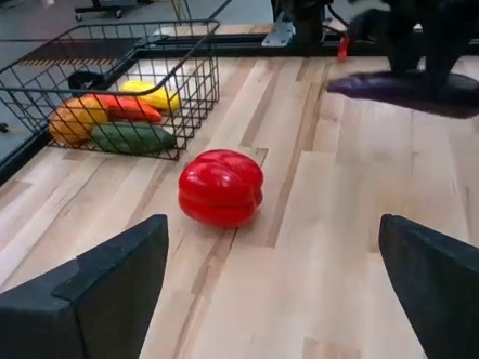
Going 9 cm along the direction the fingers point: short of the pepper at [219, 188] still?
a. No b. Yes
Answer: b
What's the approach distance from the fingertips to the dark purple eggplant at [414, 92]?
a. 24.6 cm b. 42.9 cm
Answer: a
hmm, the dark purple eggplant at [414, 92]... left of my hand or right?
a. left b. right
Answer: b
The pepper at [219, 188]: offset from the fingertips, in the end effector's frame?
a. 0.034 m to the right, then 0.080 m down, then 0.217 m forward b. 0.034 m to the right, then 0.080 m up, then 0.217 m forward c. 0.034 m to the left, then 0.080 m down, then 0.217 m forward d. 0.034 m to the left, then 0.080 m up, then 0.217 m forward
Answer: c
